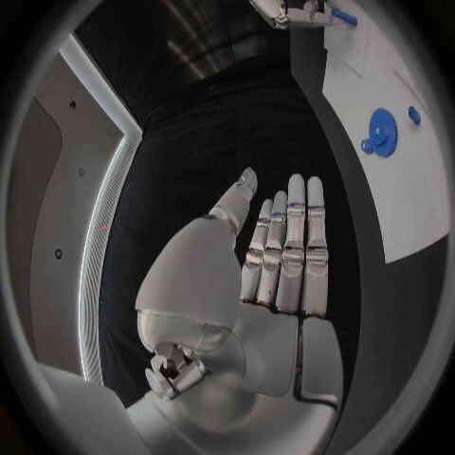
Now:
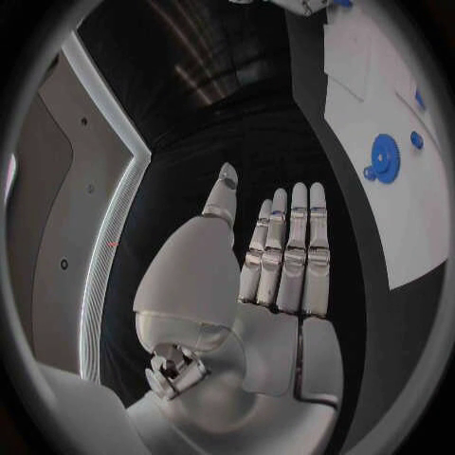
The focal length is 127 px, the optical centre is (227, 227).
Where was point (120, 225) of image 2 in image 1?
[113, 207]
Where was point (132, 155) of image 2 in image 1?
[122, 135]
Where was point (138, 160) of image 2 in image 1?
[129, 139]
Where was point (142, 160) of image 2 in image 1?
[133, 139]
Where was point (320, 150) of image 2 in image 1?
[317, 129]
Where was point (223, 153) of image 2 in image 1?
[217, 129]
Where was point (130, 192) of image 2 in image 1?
[121, 173]
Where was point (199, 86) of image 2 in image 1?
[192, 61]
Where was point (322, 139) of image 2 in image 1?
[320, 114]
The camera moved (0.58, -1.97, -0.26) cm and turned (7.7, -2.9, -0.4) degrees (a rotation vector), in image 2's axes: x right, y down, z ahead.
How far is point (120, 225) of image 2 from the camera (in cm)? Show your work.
Same point in image 1: (113, 207)
Lens distortion: too large to triangulate
Estimated depth ≈ 125.7 cm
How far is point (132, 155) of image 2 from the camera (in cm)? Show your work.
Same point in image 1: (122, 135)
Lens distortion: too large to triangulate
Estimated depth ≈ 135.5 cm
